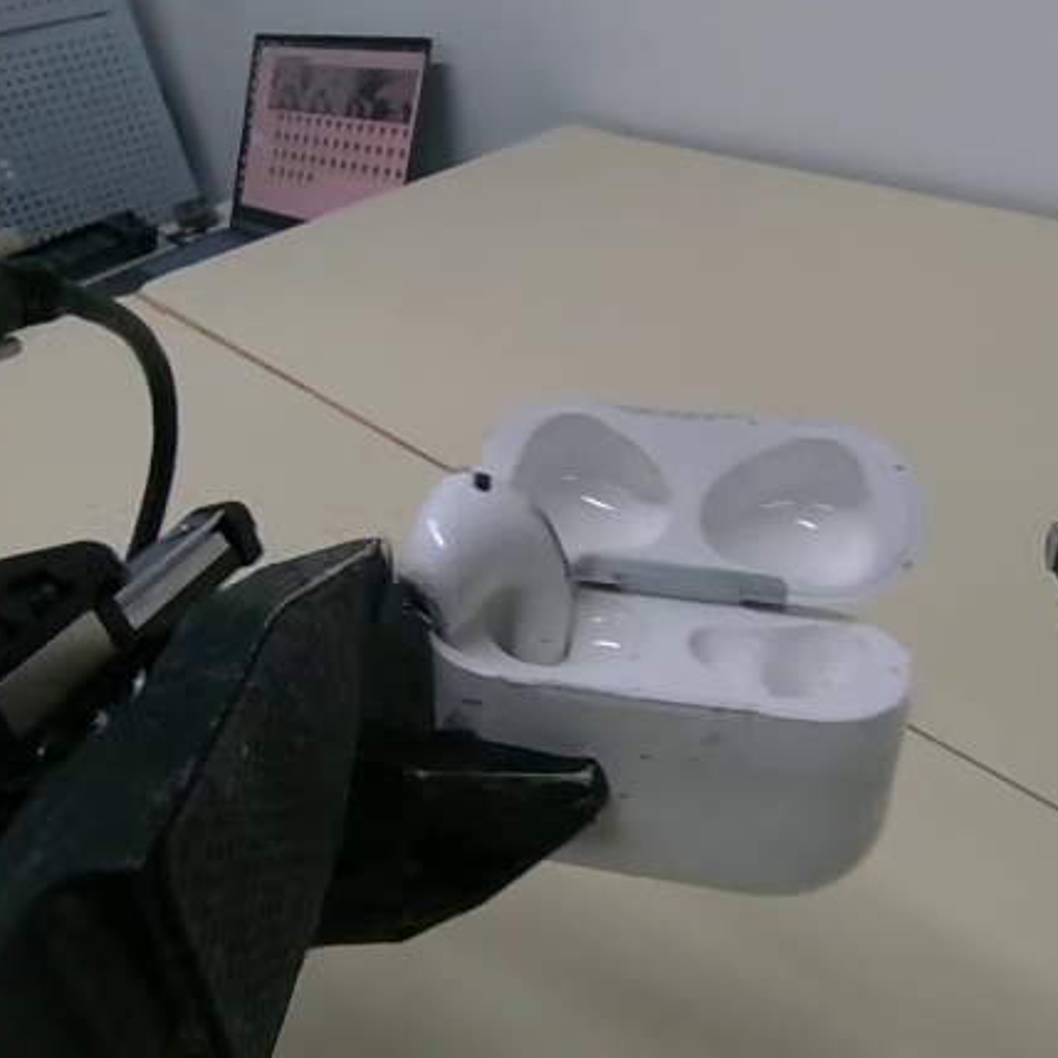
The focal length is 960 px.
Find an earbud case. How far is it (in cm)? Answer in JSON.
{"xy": [742, 710], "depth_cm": 10.0}
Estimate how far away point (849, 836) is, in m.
0.109
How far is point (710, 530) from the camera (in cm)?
11.7
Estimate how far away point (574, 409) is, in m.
0.120
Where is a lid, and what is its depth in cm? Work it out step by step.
Pixel: (802, 503)
Edge pixels: (494, 473), (921, 526)
Apparent span = √((921 − 494)² + (526 − 473)²) = 430 px
Physical span ≈ 5.2 cm
Distance = focal length × physical span / apparent span = 960 × 5.2 / 430 = 11.6 cm
